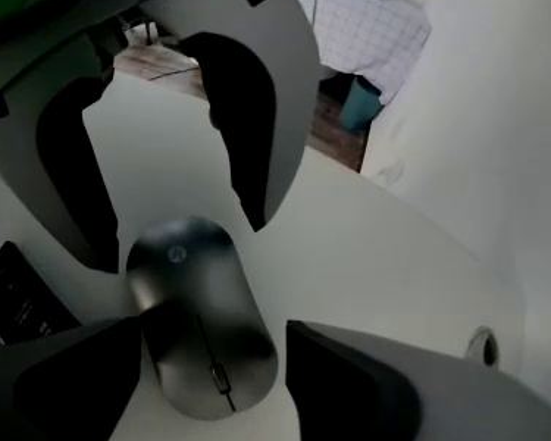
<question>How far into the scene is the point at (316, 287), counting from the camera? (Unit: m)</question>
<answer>Roughly 0.144 m.</answer>
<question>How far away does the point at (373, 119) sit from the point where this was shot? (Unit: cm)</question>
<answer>Roughly 135.3 cm.</answer>
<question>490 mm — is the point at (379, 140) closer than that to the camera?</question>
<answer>No.</answer>
